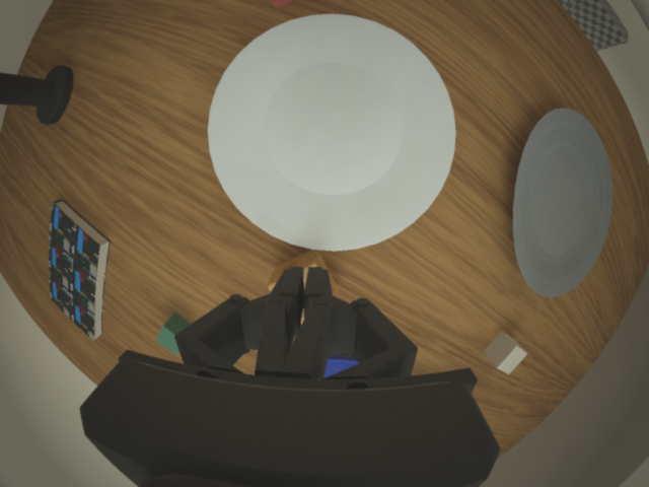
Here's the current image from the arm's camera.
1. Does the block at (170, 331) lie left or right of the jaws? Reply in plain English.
For the block at (170, 331), it's left.
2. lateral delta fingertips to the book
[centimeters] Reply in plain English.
Looks like 32 cm to the left.
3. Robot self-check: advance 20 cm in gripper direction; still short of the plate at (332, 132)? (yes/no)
No.
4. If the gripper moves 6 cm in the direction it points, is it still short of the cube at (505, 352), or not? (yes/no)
Yes.
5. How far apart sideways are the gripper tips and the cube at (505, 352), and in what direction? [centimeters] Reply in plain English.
Should be 24 cm to the right.
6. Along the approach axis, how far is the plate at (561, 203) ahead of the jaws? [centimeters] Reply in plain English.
12 cm ahead.
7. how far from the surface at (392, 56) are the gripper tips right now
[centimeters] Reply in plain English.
About 21 cm straight-line.
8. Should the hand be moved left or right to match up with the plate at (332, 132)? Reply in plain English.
Right, I think.
